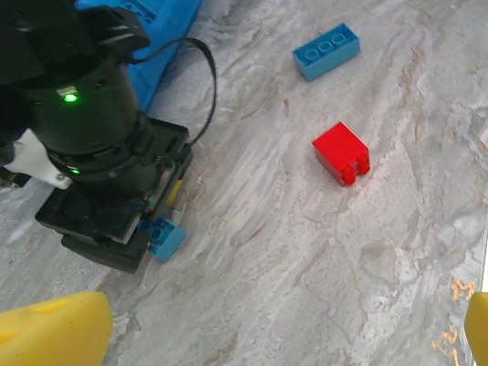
Query: Should an alarm that triggers when the red lego at 341,152 is left of the gripper in the camera view stay silent? Return JSON.
Result: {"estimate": "yes"}
Query: Which vertical line of a 3x3 composition grid lies farther from the blue lego at 337,46: right or left? Return JSON.
Result: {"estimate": "left"}
